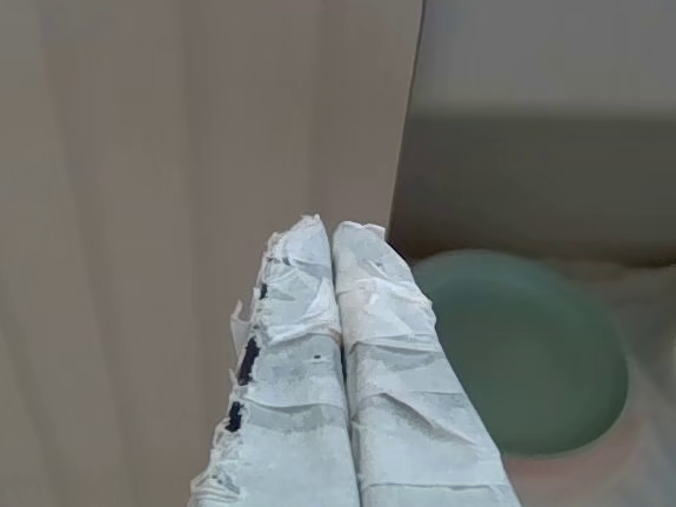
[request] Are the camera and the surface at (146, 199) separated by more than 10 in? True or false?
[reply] true
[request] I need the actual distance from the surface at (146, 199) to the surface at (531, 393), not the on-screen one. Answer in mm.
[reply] 450 mm
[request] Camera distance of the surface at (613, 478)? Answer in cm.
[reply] 61.8 cm
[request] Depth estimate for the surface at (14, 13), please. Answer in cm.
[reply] 27.1 cm
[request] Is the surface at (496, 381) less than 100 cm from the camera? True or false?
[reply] true
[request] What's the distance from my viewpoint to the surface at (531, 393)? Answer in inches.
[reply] 26.3 in
